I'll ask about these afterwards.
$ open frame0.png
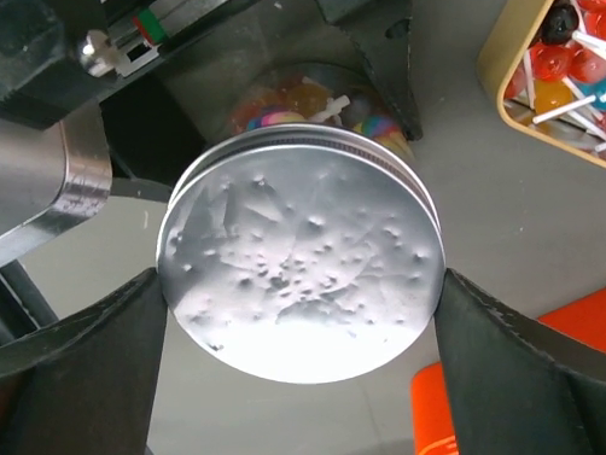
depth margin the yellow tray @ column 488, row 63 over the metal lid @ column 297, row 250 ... 46 mm
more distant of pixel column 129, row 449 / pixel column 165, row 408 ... pixel column 165, row 408
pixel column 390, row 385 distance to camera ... 307 mm
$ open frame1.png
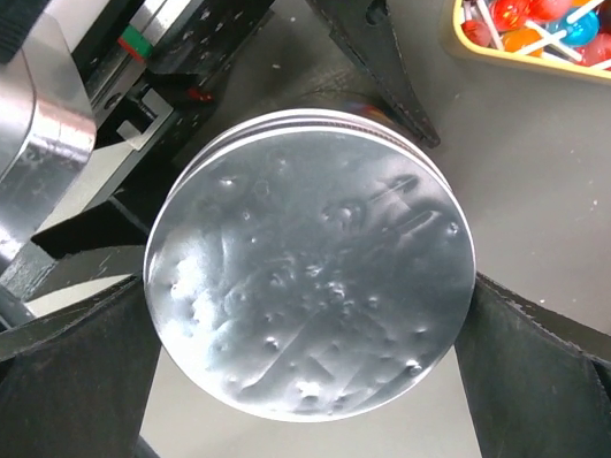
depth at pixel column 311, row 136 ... 102 mm
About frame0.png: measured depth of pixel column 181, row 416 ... 351 mm
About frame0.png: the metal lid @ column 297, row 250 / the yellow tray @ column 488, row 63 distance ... 109 mm
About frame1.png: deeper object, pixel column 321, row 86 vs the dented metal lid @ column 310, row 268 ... pixel column 321, row 86
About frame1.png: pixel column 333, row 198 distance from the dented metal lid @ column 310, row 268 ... 19 mm
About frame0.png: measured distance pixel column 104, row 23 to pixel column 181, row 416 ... 331 mm
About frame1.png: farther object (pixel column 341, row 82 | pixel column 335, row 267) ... pixel column 341, row 82
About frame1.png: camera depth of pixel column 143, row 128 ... 156 mm
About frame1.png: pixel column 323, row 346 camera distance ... 122 mm
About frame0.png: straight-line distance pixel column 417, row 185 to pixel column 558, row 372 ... 64 mm
